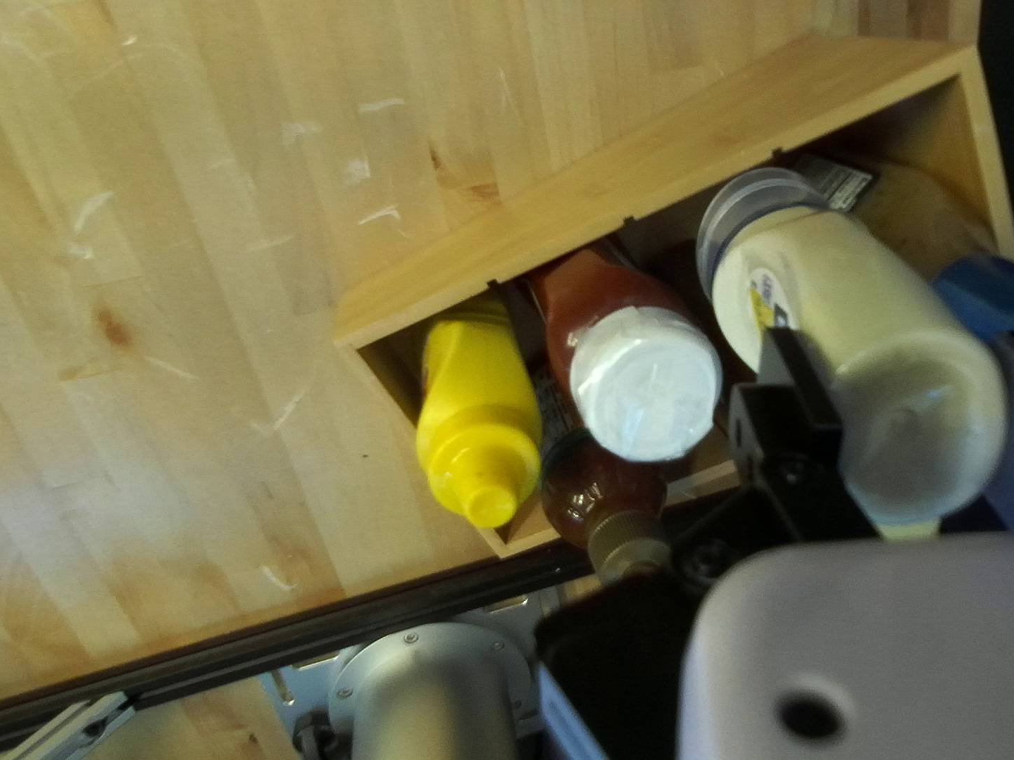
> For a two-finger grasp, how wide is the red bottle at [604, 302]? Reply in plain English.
The breadth of the red bottle at [604, 302] is about 5.0 centimeters.
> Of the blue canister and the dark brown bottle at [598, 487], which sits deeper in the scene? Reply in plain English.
From the camera's viewpoint, the farther of the blue canister and the dark brown bottle at [598, 487] is the dark brown bottle.
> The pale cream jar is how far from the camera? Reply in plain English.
Along the camera's viewing axis, the pale cream jar is 14.5 centimeters out.
